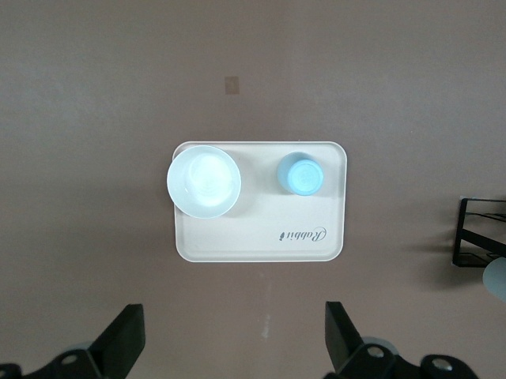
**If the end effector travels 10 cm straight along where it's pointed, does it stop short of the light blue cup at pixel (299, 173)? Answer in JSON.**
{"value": true}

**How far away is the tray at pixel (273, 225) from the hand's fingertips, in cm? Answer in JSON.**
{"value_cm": 40.1}

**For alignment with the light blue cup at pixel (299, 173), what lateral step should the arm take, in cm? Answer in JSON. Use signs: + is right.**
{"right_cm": 7.5}

